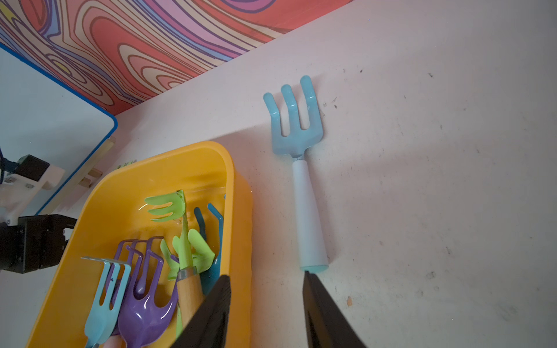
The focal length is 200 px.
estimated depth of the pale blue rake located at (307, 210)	0.19 metres
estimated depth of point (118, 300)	0.23 metres
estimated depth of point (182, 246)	0.21 metres
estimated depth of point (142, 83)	0.48 metres
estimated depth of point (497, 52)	0.19 metres
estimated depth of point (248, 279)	0.19 metres
